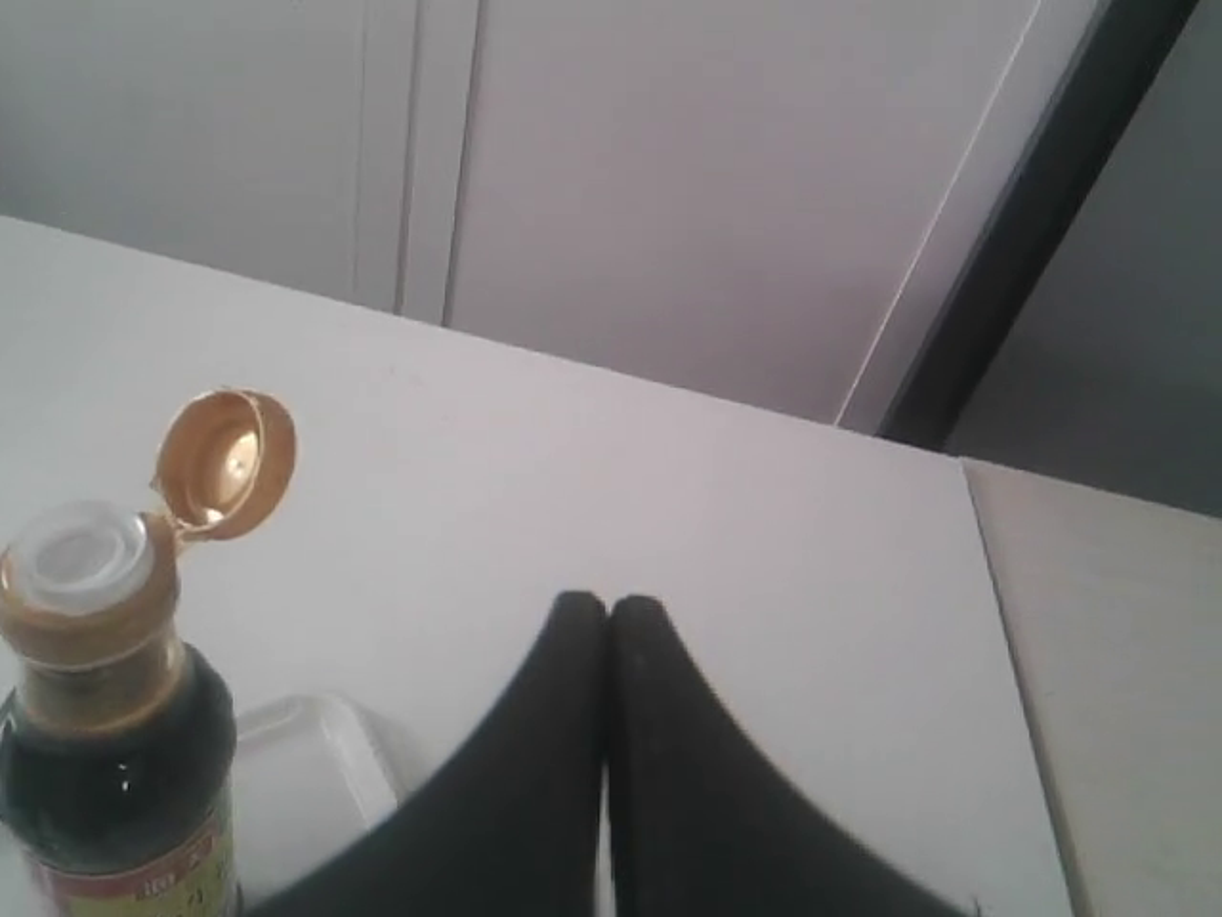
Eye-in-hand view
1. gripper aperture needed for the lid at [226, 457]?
3.6 centimeters.
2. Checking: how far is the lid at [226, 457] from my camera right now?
25.2 centimeters.
